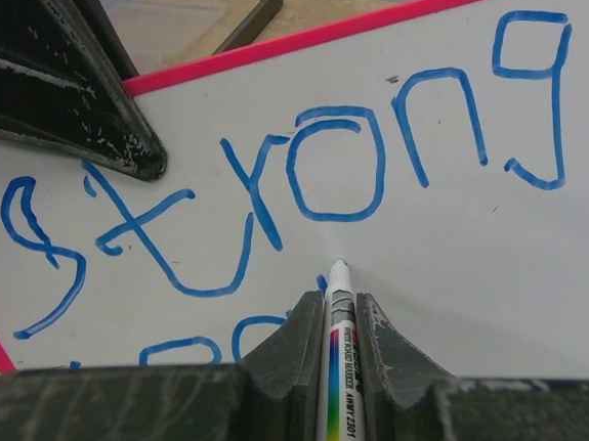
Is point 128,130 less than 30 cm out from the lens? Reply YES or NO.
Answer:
YES
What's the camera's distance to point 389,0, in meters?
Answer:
Estimated at 0.574 m.
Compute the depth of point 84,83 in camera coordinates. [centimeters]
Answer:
It's 15.2 cm away.
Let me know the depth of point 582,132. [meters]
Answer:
Its depth is about 0.164 m.
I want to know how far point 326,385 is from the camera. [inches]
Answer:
Around 3.8 in.
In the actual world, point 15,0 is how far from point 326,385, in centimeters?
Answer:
Just about 13.7 cm.
